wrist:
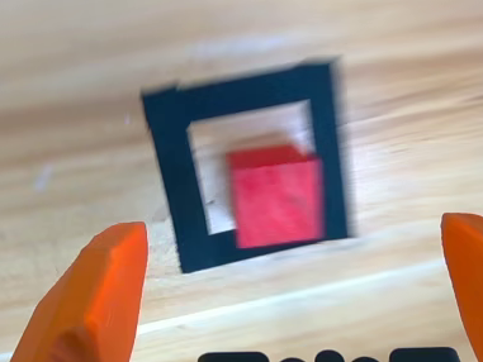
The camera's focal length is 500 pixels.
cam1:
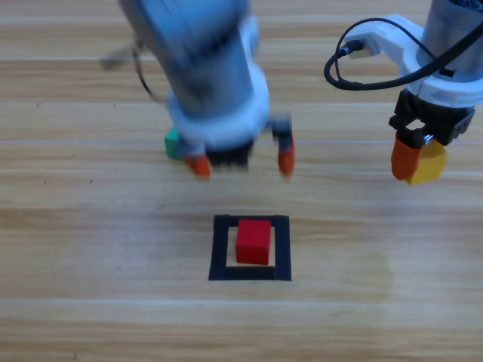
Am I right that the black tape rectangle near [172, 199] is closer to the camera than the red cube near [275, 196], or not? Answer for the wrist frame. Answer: No.
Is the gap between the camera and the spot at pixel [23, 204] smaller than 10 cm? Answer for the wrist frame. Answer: No.
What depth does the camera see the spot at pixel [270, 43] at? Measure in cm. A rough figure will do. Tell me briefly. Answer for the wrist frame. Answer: 26 cm from the camera.
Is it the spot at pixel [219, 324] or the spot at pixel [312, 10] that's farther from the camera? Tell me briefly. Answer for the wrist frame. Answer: That would be the spot at pixel [219, 324].
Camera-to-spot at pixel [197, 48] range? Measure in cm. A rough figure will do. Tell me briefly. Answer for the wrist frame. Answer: About 25 cm from the camera.
